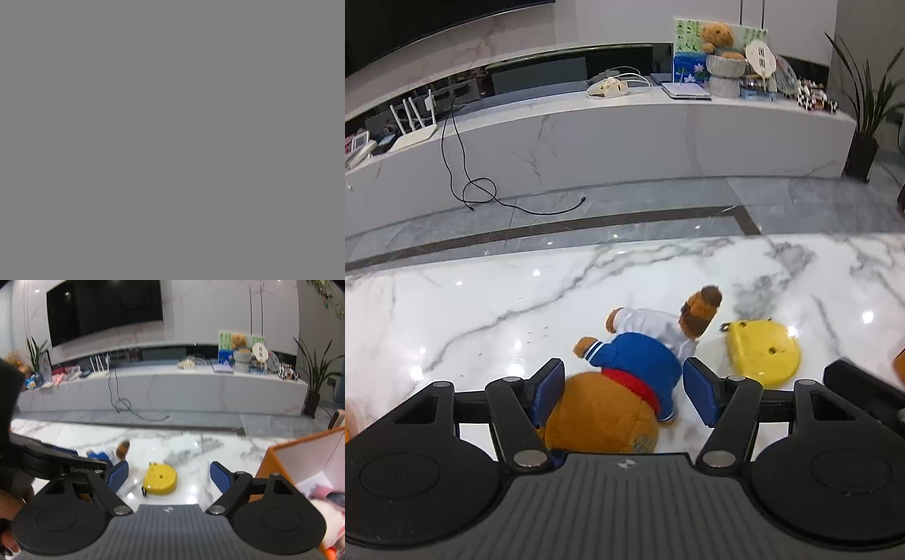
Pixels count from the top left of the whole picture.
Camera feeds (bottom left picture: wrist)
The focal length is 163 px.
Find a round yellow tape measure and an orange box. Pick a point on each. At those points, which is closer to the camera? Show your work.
Round yellow tape measure: at (160, 479), depth ≈ 24.1 cm
Orange box: at (280, 452), depth ≈ 14.6 cm
Compare the depths: 14.6 < 24.1
Closer to the camera: orange box
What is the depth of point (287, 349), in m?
1.024
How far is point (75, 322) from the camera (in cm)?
106.5
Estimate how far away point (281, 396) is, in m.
1.044
